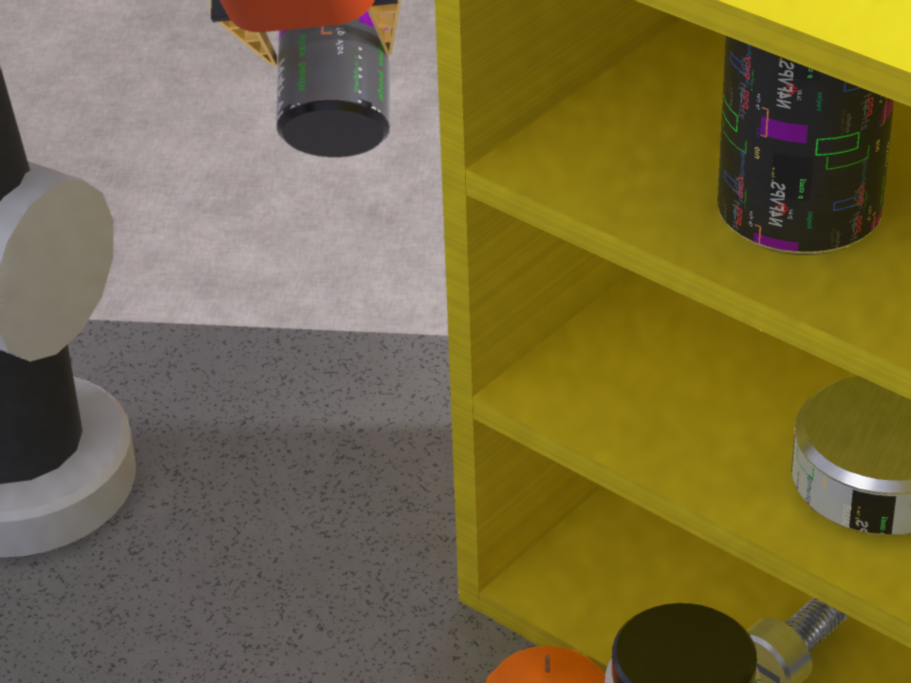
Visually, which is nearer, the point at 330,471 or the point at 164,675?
the point at 164,675

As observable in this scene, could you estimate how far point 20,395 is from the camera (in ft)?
4.18

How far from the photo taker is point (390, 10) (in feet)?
4.80

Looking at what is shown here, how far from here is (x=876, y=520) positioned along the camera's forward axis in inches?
42.20

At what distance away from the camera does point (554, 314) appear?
47.34 inches

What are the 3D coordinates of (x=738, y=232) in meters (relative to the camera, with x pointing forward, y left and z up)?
(1.029, -0.126, 0.048)

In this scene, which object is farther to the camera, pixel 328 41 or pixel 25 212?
pixel 328 41

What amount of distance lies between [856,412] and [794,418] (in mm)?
56

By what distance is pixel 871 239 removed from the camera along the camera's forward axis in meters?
1.03

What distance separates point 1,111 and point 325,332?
34.4 centimetres

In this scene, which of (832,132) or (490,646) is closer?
(832,132)

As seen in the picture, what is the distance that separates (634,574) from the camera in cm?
126.5

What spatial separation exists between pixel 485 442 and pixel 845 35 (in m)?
0.37

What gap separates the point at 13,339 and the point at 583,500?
332 millimetres

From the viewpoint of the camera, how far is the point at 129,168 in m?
2.72

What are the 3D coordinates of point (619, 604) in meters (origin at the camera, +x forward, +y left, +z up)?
(1.248, -0.088, -0.142)

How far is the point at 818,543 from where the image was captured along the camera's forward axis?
3.544ft

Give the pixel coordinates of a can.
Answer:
[333,88]
